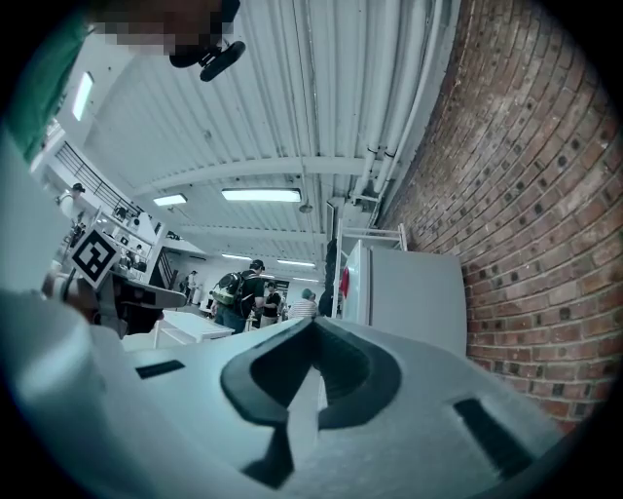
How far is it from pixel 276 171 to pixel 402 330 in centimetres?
196.7

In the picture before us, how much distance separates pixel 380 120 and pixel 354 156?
0.750 meters

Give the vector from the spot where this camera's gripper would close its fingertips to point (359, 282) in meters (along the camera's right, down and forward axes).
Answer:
(0.189, 0.092, 0.445)

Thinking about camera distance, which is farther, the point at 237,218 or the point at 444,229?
the point at 237,218

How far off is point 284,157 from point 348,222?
53.26 inches

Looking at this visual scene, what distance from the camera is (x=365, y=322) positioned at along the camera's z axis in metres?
0.488

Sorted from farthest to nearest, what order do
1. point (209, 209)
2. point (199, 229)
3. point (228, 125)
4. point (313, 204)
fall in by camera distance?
point (199, 229) > point (209, 209) > point (313, 204) > point (228, 125)

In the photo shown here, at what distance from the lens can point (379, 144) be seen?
1.129 meters

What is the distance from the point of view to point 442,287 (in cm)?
50.9

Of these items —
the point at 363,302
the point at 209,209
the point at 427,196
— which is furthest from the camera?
the point at 209,209

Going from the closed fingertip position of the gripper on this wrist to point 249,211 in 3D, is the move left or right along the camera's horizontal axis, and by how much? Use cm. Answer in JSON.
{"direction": "left", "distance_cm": 134.1}

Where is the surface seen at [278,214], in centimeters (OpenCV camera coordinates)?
(-71.5, -63.3, 298.5)

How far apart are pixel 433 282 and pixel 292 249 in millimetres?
3799

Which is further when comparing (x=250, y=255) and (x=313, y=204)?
(x=250, y=255)

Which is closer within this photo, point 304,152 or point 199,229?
point 304,152

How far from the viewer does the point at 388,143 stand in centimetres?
103.8

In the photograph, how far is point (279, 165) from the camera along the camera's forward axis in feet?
5.497

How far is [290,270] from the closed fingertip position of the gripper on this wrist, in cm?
469.6

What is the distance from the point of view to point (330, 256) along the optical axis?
1.236 m

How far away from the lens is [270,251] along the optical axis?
442.4 cm

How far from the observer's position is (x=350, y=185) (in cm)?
204.5

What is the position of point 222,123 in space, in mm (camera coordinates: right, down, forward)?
(-1106, -1487, 1312)

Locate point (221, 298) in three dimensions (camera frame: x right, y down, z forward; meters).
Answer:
(-1.168, 0.683, 1.636)

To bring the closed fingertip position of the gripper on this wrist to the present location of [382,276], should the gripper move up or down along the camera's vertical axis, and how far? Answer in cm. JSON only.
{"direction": "down", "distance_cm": 7.3}

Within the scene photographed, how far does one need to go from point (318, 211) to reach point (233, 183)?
162.4 centimetres

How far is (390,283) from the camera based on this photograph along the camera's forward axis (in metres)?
0.542

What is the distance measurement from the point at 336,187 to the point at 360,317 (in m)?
1.998
